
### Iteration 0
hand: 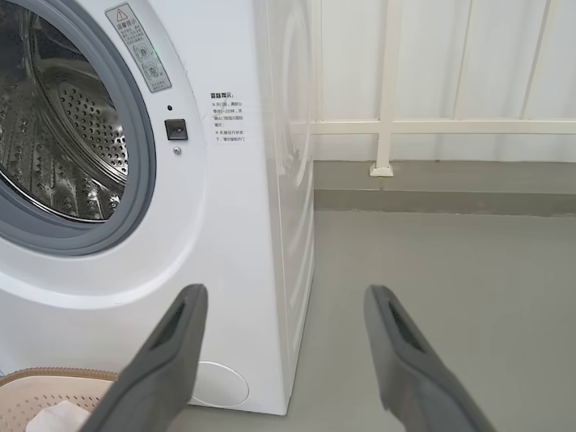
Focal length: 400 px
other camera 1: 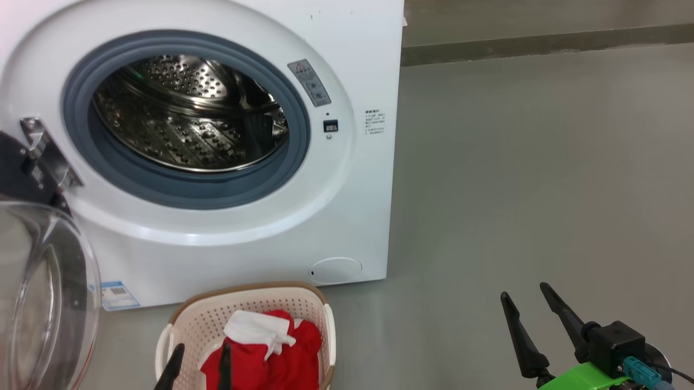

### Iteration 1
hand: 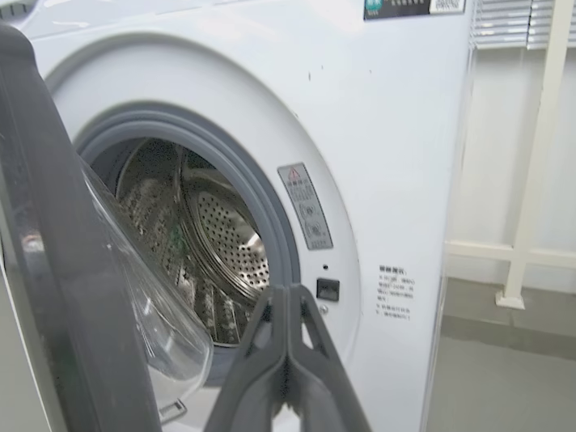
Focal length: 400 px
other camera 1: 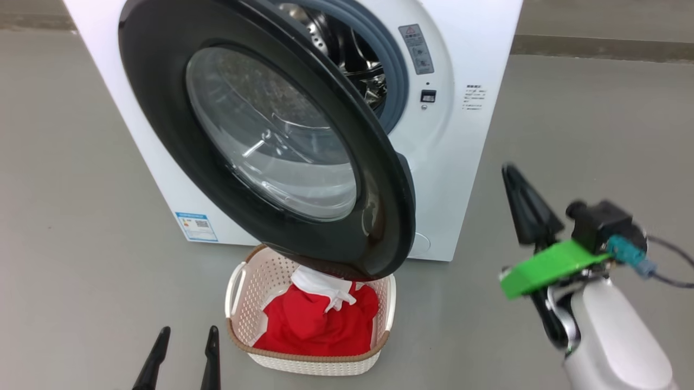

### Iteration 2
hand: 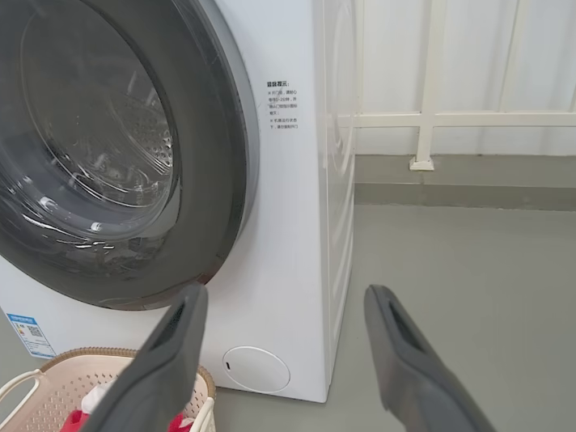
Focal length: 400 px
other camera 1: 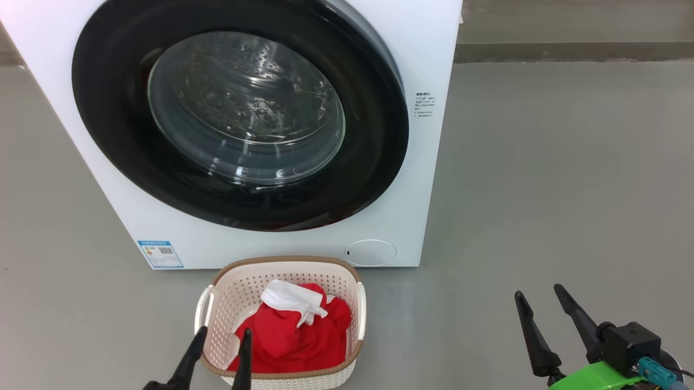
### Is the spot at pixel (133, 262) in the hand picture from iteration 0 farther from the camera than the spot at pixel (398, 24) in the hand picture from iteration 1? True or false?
True

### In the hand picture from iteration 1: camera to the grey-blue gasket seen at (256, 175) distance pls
37.9 cm

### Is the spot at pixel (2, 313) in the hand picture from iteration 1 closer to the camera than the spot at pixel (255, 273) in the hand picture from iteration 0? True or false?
False

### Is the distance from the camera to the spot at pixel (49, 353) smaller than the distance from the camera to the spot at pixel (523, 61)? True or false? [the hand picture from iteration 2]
True

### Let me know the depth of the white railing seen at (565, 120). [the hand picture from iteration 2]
119.9 cm

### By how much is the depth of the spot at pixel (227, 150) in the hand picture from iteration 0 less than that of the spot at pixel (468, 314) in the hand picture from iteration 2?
39.8 cm

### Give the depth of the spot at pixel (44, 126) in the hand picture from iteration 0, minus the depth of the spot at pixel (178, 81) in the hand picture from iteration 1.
43.2 cm

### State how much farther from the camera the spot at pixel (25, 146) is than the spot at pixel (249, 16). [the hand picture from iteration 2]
18.4 cm

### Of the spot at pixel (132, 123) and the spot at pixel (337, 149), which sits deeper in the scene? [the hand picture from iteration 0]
The spot at pixel (337, 149)

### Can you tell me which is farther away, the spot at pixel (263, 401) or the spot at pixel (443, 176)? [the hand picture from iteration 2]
The spot at pixel (443, 176)

